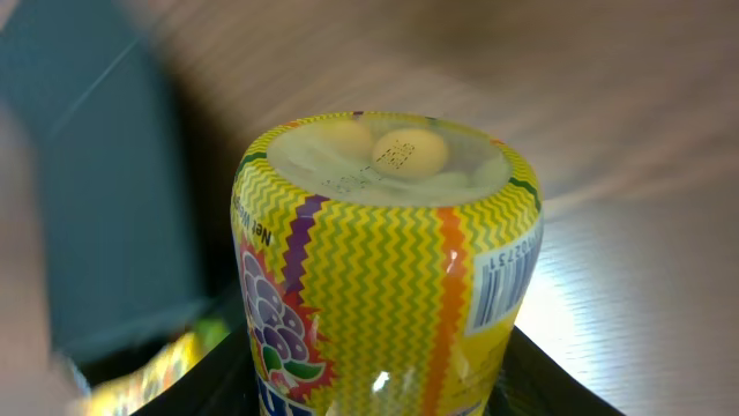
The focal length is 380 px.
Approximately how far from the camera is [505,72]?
0.181 m

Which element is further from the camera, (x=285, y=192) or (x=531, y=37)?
(x=531, y=37)

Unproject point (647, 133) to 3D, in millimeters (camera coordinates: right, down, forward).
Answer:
(130, -34, 171)

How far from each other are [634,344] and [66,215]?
0.402 metres

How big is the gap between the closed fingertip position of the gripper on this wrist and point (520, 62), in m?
0.151

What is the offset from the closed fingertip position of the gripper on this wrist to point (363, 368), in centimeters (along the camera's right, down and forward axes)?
(0.0, -1.0, -3.6)

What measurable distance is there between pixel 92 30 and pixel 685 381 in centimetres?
43.3

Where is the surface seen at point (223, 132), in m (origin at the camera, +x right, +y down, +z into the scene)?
(-0.097, -0.050, 0.253)

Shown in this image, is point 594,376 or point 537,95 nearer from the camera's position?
point 537,95

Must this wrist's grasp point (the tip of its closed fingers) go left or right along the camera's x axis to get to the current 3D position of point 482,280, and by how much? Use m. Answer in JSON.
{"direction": "right", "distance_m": 0.018}

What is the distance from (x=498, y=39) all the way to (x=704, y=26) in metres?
0.079

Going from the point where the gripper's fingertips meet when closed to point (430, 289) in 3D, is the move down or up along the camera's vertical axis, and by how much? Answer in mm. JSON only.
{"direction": "up", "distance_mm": 23}

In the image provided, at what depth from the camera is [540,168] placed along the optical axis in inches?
7.60

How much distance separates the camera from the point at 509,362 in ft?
0.230

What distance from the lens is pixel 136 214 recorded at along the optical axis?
23.8 centimetres

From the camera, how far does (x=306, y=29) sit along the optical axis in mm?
206

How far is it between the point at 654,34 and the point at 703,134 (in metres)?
0.050

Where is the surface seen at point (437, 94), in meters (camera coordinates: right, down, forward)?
(0.037, -0.059, 0.197)

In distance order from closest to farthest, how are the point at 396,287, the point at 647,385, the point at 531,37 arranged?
1. the point at 396,287
2. the point at 531,37
3. the point at 647,385

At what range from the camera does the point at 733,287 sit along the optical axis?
0.183 metres

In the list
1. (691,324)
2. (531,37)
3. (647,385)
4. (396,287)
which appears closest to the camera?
(396,287)

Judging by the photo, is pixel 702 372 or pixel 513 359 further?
pixel 702 372

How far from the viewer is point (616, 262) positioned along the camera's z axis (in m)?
0.198

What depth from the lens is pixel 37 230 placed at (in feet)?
1.262

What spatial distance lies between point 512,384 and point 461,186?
0.035 meters

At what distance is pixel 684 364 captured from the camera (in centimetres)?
20.7
